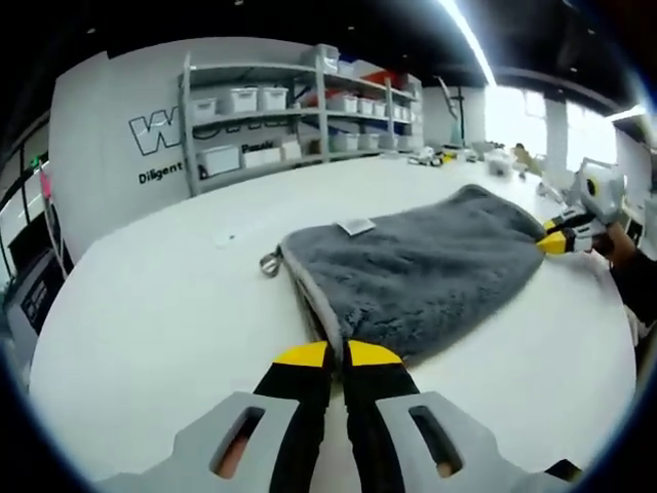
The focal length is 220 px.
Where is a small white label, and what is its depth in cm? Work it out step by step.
Location: (356, 227)
Endpoints: (342, 228), (375, 225)
Span in pixels = sqrt((375 - 342)**2 + (228 - 225)**2) = 33 px
Real span ~ 3.7 cm
Distance = focal length * real span / span in pixels = 220 * 3.7 / 33 = 24.7 cm
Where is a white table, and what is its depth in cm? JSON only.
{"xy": [153, 318], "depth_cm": 16.0}
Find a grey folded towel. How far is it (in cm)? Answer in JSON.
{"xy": [421, 272], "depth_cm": 17.1}
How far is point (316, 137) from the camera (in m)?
2.94
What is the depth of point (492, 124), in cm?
360.2
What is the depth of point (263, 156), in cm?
219.3
